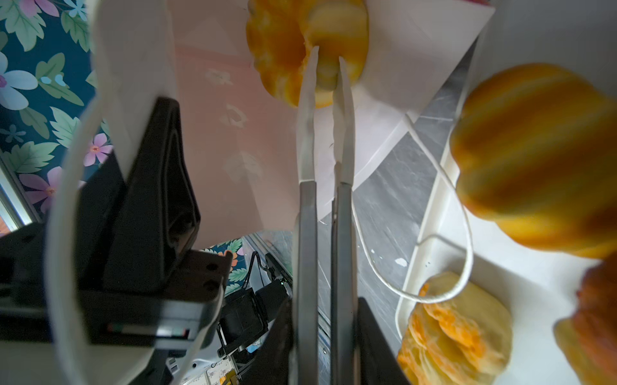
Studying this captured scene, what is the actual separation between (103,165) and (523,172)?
17.6 centimetres

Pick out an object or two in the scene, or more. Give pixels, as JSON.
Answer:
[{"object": "ring bagel", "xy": [276, 49]}]

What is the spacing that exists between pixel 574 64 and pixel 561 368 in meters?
0.169

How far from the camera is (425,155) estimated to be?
17.1 cm

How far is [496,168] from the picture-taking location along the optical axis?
100 millimetres

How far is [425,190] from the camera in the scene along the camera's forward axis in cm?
17.9

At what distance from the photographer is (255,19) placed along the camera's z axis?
0.482ft

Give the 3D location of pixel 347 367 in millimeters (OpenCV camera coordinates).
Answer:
(8, 57, 73)

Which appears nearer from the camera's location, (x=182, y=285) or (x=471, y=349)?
(x=182, y=285)

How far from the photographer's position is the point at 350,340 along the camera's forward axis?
0.250ft

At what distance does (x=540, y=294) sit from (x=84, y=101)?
71.6 centimetres

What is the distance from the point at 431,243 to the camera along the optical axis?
0.595 ft

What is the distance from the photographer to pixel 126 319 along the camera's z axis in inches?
3.62

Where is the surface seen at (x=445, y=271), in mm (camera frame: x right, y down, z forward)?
(97, 63, 170)

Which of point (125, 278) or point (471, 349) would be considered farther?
point (471, 349)

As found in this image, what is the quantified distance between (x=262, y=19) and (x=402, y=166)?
0.148 meters

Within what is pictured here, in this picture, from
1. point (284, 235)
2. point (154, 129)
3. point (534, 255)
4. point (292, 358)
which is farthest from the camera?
point (284, 235)

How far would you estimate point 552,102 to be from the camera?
8.8 centimetres
